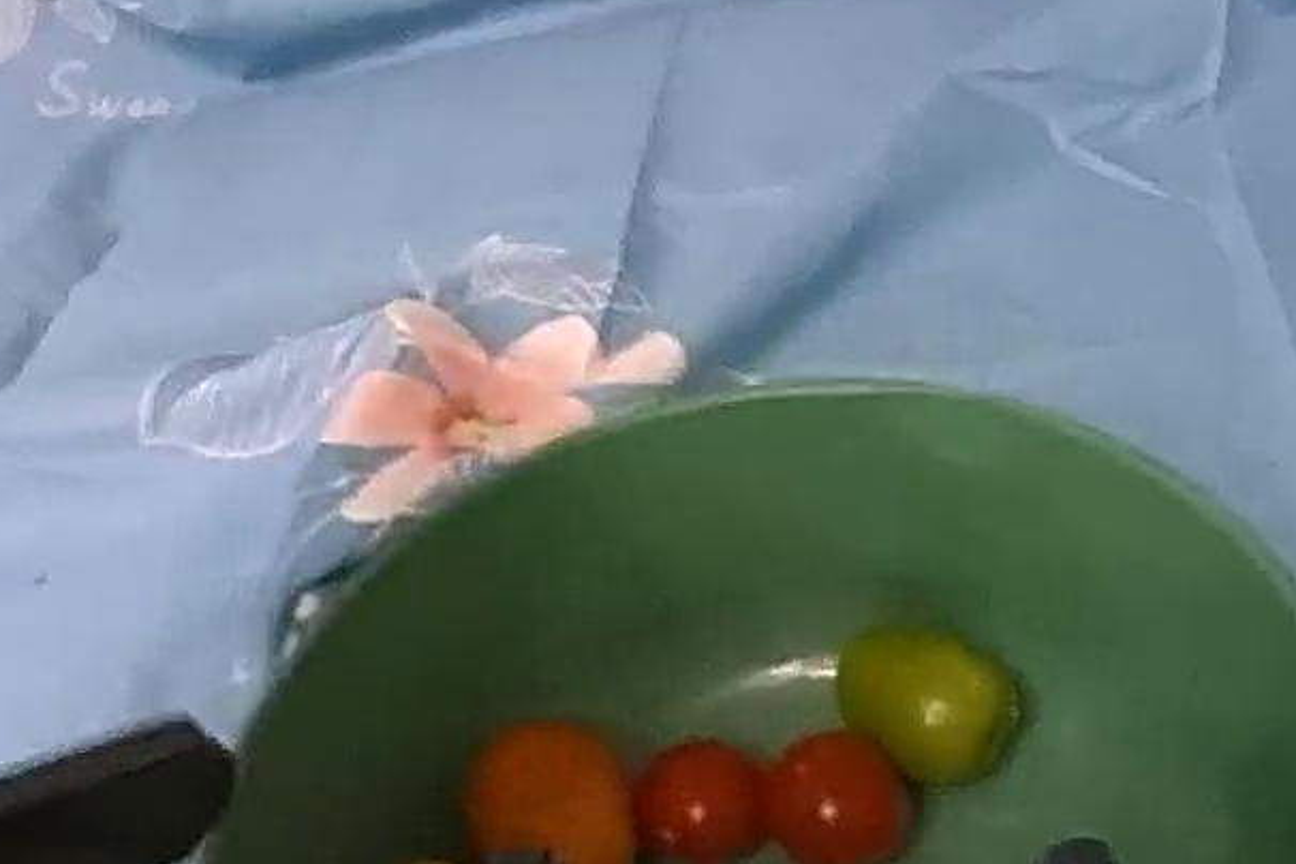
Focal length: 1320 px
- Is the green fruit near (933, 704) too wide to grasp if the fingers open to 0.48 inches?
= yes
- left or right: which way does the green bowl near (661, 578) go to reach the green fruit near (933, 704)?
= right
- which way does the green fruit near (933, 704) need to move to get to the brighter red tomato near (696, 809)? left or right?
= left
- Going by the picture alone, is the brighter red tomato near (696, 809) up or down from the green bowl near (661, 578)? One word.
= down
